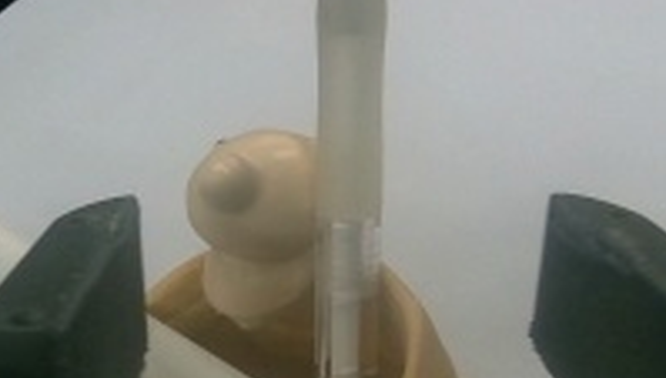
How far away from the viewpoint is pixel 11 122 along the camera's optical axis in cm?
39.4

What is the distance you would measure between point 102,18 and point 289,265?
1.211ft

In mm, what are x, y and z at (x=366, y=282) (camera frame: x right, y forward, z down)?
(6, 131, 17)

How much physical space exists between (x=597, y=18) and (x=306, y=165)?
0.694ft

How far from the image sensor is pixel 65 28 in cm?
46.4

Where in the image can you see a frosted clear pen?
(349,155)

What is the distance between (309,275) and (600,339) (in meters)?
0.062

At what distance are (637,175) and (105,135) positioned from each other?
0.786 ft

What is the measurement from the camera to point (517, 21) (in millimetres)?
318

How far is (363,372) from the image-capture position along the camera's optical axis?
0.434 feet

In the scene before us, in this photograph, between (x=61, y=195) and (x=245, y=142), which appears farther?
(x=61, y=195)

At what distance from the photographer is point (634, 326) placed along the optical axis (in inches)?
3.24

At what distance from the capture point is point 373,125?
0.127 metres

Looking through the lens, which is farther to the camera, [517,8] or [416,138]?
[517,8]

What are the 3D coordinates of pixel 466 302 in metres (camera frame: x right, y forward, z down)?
(0.040, 0.220, 0.034)

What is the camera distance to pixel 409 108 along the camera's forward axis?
11.67 inches

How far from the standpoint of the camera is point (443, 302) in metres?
0.222

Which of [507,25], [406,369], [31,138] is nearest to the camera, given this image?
[406,369]
